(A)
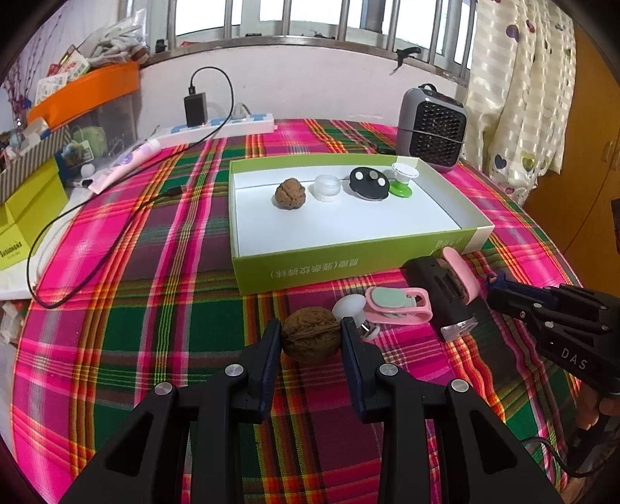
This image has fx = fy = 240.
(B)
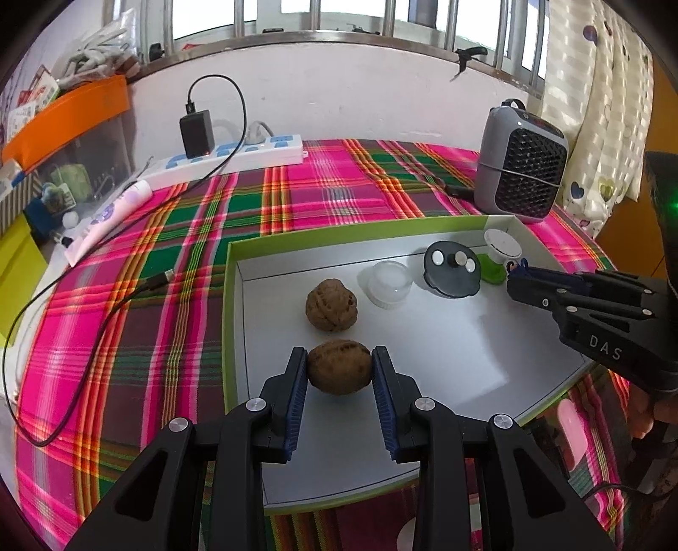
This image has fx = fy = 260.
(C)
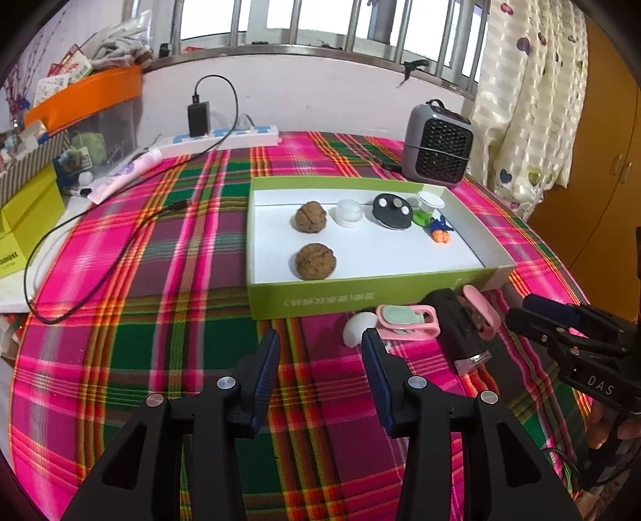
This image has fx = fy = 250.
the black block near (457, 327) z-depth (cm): 15.1
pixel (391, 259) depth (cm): 21.7
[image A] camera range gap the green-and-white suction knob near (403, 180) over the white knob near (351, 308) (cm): 11.9
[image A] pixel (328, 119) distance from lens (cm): 49.8
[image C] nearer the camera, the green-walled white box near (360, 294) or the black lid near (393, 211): green-walled white box
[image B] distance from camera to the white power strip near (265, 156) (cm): 30.6
